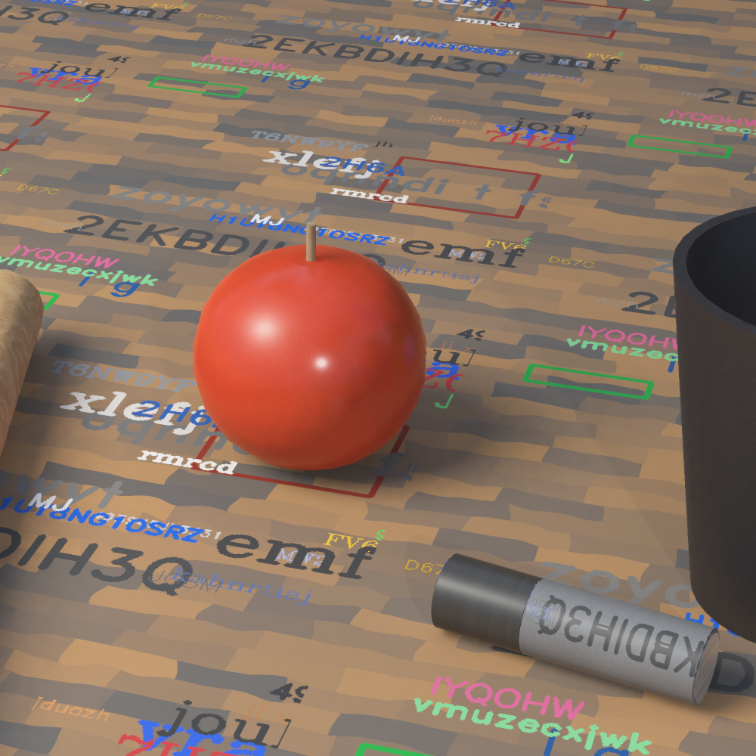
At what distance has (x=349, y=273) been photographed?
555 mm

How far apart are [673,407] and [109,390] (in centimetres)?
16.0

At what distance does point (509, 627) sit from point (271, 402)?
0.298ft

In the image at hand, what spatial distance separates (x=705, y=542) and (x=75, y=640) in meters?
0.150

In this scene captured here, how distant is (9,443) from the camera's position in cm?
58.5

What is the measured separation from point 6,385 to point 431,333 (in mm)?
137

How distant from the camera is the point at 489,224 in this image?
28.23 inches

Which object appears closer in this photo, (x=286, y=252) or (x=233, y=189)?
(x=286, y=252)

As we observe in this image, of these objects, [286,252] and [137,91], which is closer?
[286,252]

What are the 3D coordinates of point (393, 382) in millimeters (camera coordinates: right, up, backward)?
(4, -1, -552)

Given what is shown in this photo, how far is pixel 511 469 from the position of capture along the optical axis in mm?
579

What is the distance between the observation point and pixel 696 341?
1.584 feet

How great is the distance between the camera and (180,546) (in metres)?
0.543

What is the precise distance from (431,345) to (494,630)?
15.8 cm

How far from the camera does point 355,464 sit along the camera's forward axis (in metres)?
0.580

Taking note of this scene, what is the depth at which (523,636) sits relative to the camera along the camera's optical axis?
496 mm

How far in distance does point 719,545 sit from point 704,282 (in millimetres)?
63

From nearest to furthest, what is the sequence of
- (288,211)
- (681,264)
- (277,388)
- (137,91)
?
(681,264) < (277,388) < (288,211) < (137,91)

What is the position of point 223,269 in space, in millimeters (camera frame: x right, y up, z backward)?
(-49, 34, -682)

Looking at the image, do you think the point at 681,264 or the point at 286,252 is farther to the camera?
the point at 286,252

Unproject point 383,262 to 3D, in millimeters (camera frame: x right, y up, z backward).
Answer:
(2, 37, -689)

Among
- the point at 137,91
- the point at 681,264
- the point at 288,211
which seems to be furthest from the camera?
the point at 137,91

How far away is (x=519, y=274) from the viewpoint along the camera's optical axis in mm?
685
